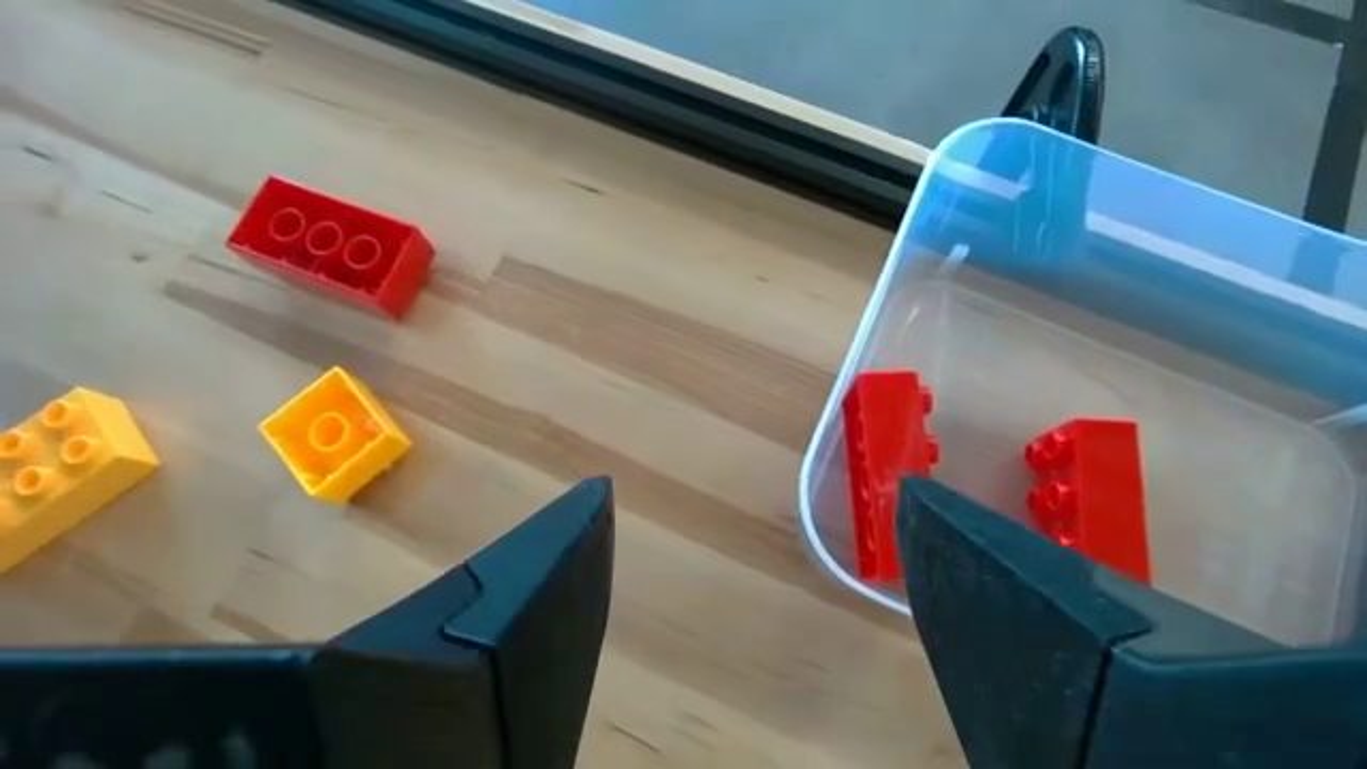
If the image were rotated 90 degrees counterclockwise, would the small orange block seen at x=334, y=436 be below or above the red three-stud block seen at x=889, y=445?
Below
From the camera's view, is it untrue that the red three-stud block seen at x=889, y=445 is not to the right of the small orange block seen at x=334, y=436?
Yes
